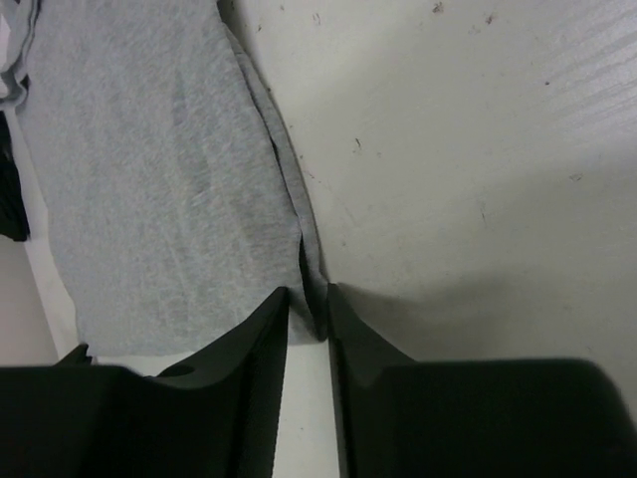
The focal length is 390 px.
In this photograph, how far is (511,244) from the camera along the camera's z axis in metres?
0.100

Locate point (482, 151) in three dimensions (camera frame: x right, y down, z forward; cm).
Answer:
(4.2, -2.3, 10.0)

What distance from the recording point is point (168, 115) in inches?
8.22

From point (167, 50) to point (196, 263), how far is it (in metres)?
0.111

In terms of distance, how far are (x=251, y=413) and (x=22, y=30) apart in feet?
1.478

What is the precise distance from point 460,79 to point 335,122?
0.044m

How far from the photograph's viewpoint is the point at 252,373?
0.079 m

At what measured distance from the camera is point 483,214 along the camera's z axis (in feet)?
0.339

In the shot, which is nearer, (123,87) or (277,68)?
(277,68)

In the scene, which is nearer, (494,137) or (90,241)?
(494,137)

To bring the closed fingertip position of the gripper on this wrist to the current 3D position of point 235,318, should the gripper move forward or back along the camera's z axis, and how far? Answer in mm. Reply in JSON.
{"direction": "forward", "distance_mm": 50}

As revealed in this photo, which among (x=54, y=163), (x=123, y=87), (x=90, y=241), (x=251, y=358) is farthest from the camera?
(x=54, y=163)

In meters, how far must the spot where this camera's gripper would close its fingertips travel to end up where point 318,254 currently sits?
0.015

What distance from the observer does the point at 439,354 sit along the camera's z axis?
0.122 metres

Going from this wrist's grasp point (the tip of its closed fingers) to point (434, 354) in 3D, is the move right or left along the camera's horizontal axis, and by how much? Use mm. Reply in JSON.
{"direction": "right", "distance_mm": 41}

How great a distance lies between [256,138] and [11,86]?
16.47 inches

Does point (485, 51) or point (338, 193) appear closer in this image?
point (485, 51)

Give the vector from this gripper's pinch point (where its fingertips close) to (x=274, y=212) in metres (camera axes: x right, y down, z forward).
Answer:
(-0.014, -0.032, 0.014)

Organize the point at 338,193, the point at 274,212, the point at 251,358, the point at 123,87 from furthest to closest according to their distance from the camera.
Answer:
1. the point at 123,87
2. the point at 274,212
3. the point at 338,193
4. the point at 251,358

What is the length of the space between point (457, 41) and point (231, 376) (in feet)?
0.312

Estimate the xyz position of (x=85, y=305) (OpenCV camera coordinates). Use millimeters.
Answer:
(-254, 68, 418)

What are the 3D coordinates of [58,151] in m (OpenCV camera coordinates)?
(-0.253, -0.087, 0.373)

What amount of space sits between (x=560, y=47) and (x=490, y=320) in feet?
0.225

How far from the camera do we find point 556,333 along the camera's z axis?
9.7 cm

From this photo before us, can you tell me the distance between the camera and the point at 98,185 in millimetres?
310

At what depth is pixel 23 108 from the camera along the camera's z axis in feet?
1.467

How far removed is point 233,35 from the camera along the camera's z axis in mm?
159
